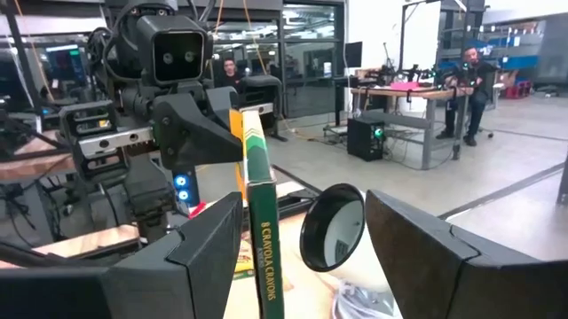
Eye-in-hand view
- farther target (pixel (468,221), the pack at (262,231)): Pixel (468,221).
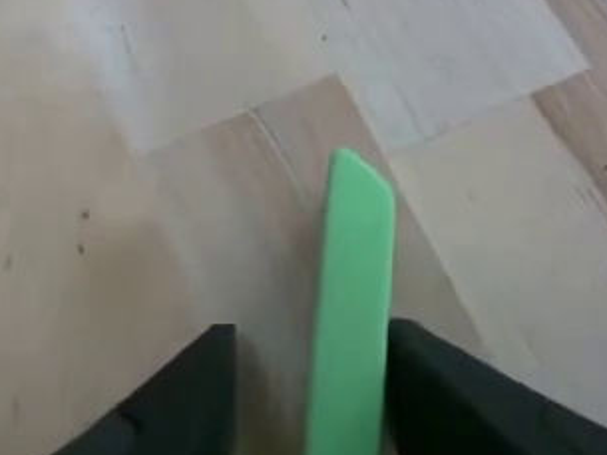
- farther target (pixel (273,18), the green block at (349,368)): Pixel (273,18).
